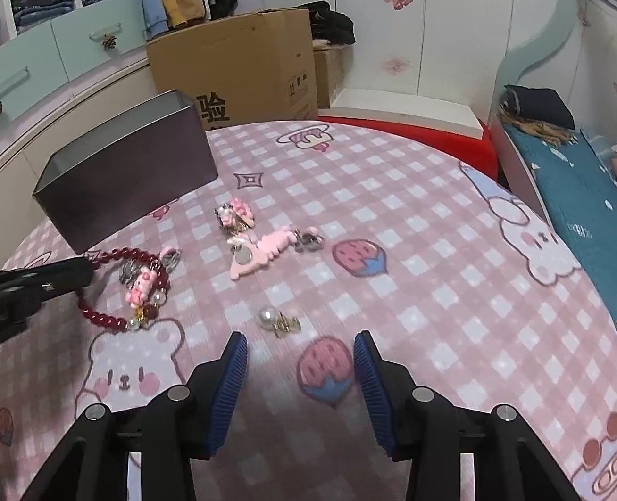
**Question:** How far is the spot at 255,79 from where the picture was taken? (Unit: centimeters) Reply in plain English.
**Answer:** In this image, the depth of the spot at 255,79 is roughly 68.8 cm.

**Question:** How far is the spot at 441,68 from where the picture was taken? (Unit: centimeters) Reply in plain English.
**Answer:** In this image, the depth of the spot at 441,68 is roughly 106.4 cm.

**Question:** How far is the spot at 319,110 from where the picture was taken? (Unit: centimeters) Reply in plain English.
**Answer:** In this image, the depth of the spot at 319,110 is roughly 111.0 cm.

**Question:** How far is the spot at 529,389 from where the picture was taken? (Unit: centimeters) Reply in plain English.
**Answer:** In this image, the depth of the spot at 529,389 is roughly 9.9 cm.

